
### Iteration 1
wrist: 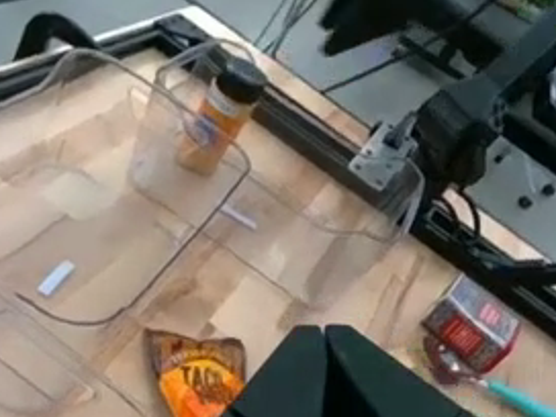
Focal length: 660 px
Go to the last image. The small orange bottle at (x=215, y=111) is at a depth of 62.9 cm.

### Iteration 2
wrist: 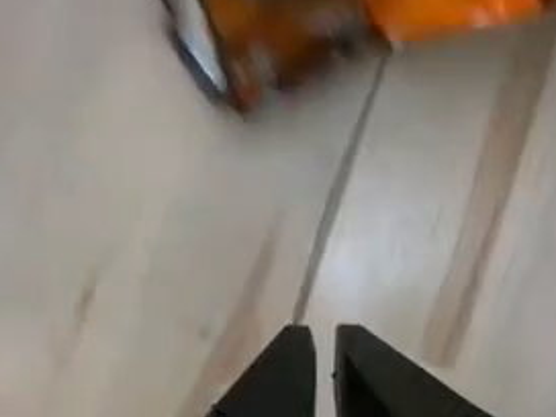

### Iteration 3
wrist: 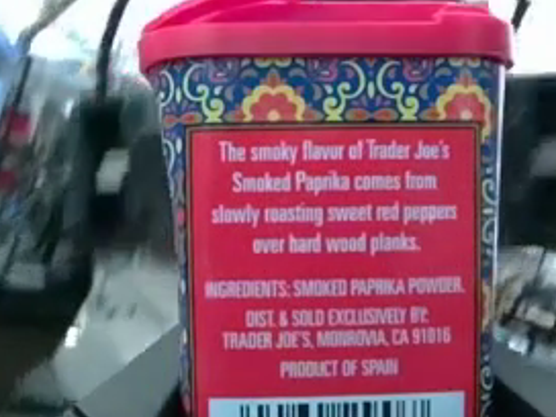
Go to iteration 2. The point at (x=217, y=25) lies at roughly 14.7 cm from the camera.
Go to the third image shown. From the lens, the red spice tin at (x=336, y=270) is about 7.4 cm away.
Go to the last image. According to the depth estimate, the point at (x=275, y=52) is 7.3 cm from the camera.
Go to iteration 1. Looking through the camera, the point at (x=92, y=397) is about 42.6 cm away.
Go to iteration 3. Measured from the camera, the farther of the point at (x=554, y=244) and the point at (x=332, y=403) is the point at (x=554, y=244).
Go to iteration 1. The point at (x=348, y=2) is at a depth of 58.6 cm.
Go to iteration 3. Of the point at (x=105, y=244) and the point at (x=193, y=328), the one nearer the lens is the point at (x=193, y=328).
